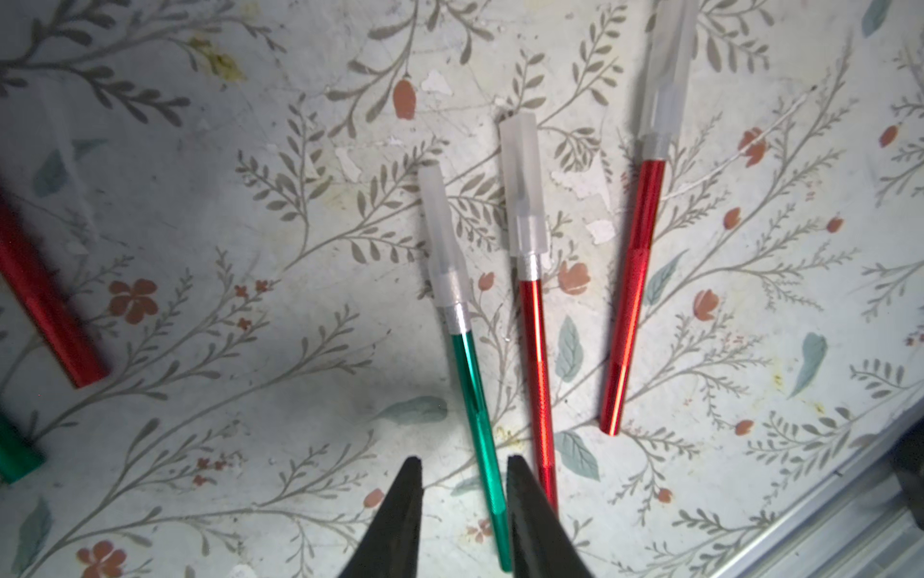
Question: Does the TCP fall short of the green knife near (472, 390) after 4 centimetres along its heading? Return a boolean.
Answer: false

